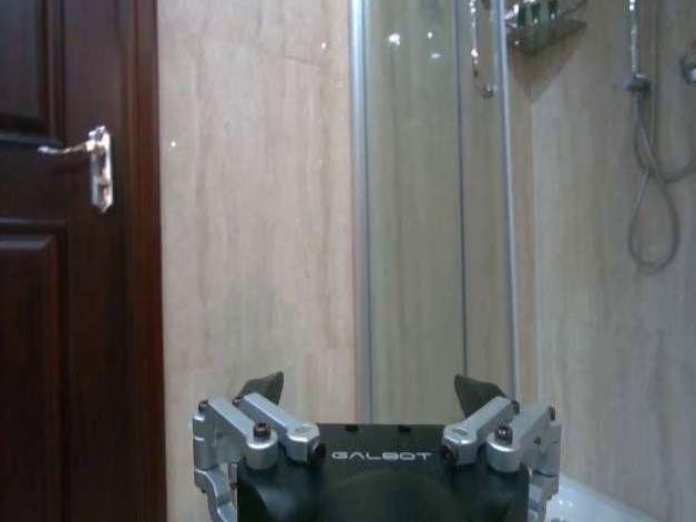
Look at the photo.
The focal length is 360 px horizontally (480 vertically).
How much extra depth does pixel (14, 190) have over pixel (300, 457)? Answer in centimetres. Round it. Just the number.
67
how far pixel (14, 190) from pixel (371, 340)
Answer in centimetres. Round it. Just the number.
89
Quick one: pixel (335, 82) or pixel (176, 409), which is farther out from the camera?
pixel (335, 82)
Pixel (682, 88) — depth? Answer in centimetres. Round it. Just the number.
109
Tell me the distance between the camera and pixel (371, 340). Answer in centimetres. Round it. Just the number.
104
